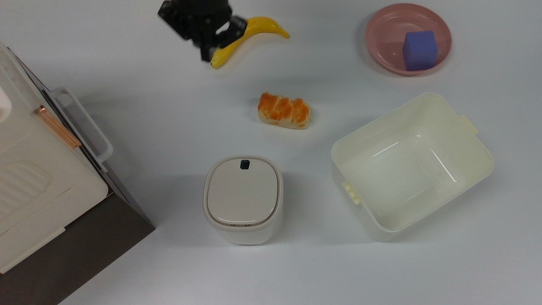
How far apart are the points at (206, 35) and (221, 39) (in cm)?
2.2
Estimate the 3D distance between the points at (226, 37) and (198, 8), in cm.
7.9
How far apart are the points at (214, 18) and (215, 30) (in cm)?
2.4
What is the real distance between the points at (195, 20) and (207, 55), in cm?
7.3
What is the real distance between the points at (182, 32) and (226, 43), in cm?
6.7
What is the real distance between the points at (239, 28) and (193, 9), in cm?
7.7
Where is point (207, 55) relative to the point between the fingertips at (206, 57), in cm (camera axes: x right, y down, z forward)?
0.6, 0.2, -2.1
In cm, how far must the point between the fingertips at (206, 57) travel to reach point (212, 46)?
4.0
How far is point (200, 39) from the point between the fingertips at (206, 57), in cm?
5.3
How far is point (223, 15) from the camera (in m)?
0.603
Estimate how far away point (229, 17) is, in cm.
61.4
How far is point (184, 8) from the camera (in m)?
0.569
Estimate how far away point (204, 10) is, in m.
0.570
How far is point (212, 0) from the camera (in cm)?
56.1
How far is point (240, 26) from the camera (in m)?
0.624
